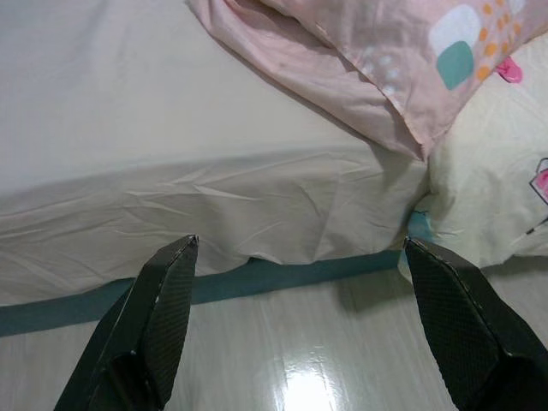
shallower of the point at (314,201) and the point at (140,300) - The point at (140,300).
the point at (431,348) distance from viewpoint - 9.4 centimetres.
the point at (527,41) depth from viewpoint - 51.8 centimetres.
dist the point at (483,116) to the point at (187,120) - 36.6 centimetres.
the point at (187,120) depth estimate - 40.4 centimetres.
real distance the point at (527,41) to the point at (431,348) - 60.4 centimetres.
